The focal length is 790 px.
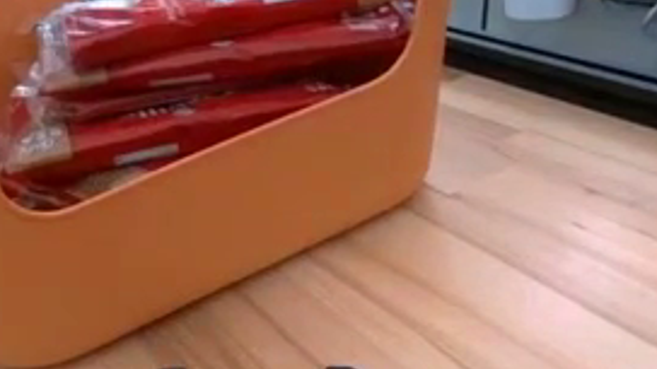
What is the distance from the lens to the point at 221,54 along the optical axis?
0.336 m

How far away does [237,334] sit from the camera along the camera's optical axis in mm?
320

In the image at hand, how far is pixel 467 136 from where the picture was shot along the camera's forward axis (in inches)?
18.12

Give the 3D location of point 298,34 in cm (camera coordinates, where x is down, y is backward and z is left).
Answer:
(-6.4, -34.6, 1.4)

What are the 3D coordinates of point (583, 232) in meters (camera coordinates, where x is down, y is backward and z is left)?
(0.022, -0.361, -0.108)

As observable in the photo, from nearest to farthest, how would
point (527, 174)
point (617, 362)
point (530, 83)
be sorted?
point (617, 362)
point (527, 174)
point (530, 83)

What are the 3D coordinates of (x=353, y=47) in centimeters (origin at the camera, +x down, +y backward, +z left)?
(-5.8, -34.8, -0.9)

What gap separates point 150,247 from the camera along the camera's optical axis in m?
0.304

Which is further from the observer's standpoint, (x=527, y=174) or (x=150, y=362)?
(x=527, y=174)

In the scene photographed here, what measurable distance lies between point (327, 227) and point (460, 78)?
0.210m

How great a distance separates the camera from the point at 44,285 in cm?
28.5

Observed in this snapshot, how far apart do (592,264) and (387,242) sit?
0.086 m

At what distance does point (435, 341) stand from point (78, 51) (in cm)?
18.4

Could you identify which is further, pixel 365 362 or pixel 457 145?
pixel 457 145

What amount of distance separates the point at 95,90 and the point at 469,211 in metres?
0.184

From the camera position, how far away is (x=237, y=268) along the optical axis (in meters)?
0.339

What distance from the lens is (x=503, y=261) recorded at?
1.137 feet

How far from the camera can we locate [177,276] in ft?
1.051

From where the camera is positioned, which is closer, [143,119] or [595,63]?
[143,119]

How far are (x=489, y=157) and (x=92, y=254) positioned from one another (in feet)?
0.748

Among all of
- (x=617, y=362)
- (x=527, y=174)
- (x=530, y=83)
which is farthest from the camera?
(x=530, y=83)

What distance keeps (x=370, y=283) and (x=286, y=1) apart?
126 millimetres

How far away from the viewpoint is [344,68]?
1.167ft
